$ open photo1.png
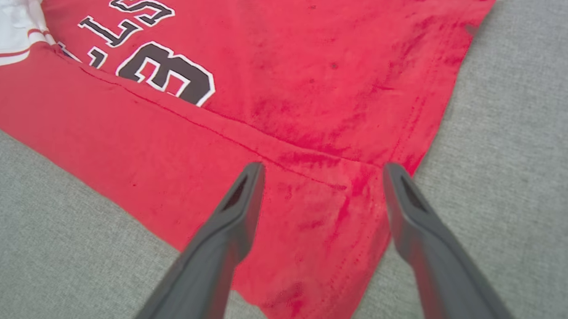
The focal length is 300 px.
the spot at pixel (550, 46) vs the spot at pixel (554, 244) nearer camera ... the spot at pixel (554, 244)
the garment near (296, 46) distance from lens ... 20.6 cm
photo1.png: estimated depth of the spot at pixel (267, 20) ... 22.5 cm
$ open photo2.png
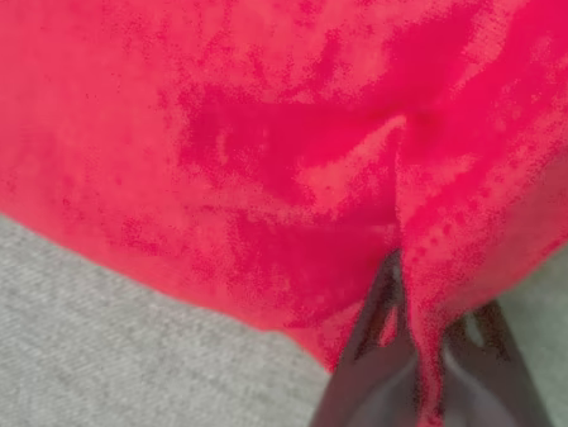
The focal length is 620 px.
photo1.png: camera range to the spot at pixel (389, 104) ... 17.3 cm
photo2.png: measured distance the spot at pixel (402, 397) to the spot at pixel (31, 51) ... 8.5 cm
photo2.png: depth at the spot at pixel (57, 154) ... 11.6 cm
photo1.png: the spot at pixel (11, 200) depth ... 22.4 cm
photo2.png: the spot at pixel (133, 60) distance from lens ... 10.6 cm
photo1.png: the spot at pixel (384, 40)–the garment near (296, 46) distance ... 5.9 cm
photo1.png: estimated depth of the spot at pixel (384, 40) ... 19.0 cm
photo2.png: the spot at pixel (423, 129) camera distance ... 8.7 cm
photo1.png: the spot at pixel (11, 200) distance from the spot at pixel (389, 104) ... 26.4 cm
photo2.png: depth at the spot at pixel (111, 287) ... 12.2 cm
